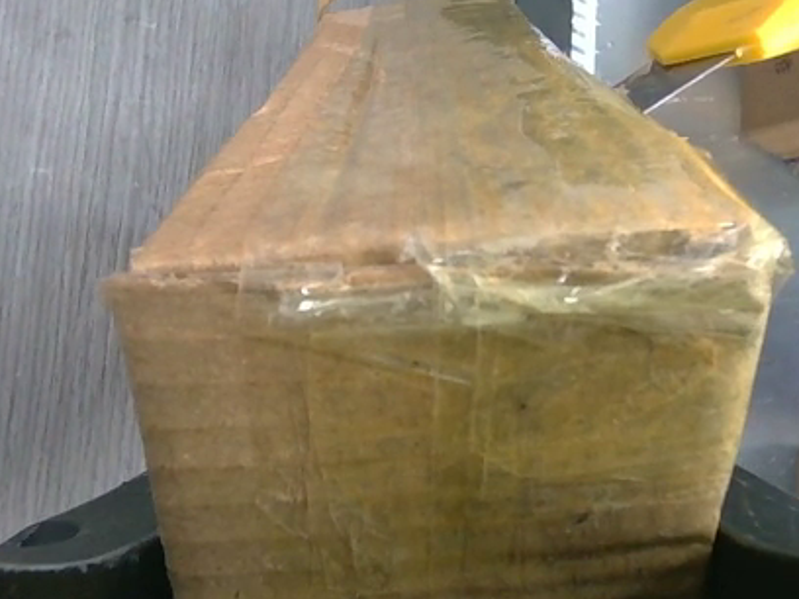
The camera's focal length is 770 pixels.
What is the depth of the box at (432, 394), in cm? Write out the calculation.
Physical size: about 5.6 cm
Edge pixels: (114, 315), (730, 468)
Size in the image = sqrt((730 - 114)^2 + (468 - 315)^2) = 635 px
Depth = focal length * physical size / size in the image = 770 * 5.6 / 635 = 6.8 cm
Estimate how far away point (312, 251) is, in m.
0.06
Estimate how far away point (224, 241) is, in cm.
6.4
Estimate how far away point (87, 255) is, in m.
0.28
